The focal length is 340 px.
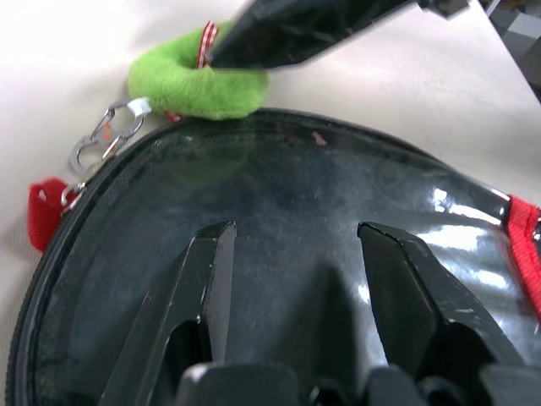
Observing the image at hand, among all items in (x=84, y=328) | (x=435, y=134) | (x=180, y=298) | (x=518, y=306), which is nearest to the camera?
(x=180, y=298)

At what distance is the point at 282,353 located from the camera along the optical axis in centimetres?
9.5

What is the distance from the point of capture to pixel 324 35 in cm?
11.9

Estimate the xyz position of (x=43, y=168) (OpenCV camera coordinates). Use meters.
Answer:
(-0.091, -0.015, 0.133)

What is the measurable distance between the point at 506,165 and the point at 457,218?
0.078 metres

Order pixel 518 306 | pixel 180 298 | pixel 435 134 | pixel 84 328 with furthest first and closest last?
1. pixel 435 134
2. pixel 518 306
3. pixel 84 328
4. pixel 180 298

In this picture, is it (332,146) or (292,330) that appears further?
(332,146)

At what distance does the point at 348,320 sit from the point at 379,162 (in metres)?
0.077

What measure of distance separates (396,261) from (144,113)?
0.127m

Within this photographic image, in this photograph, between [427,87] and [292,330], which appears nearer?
[292,330]

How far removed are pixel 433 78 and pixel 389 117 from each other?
77 mm

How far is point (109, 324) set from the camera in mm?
90

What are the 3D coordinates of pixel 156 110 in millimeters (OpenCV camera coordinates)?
(-52, -43, 152)

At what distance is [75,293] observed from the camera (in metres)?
0.092

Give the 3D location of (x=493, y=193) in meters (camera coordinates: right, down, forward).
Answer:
(0.103, -0.006, 0.153)

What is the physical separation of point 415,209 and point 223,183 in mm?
81

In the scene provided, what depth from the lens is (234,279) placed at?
0.107m

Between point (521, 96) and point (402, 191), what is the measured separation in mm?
188

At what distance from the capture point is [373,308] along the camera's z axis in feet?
0.313

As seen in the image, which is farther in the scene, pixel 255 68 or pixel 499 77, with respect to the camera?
pixel 499 77

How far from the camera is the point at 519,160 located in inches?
7.69

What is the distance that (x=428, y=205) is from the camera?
14.3 centimetres

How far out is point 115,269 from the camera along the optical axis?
3.94 inches
